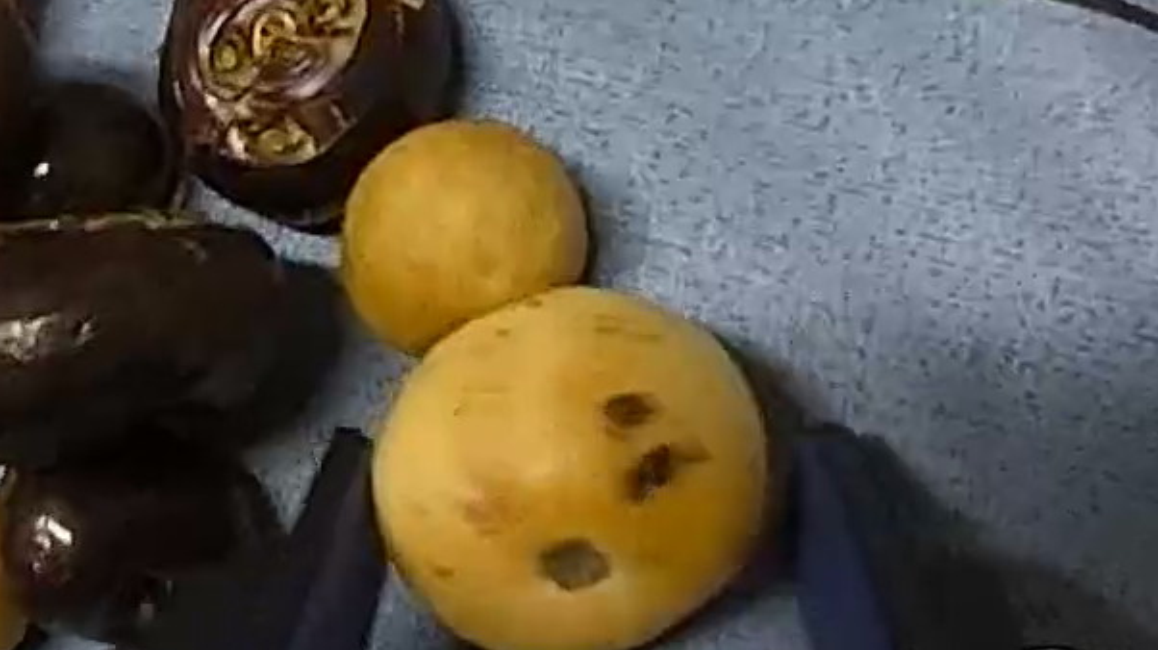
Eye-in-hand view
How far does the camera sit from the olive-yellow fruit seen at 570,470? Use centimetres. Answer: 10.3 centimetres
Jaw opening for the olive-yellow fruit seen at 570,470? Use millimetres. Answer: 38 millimetres
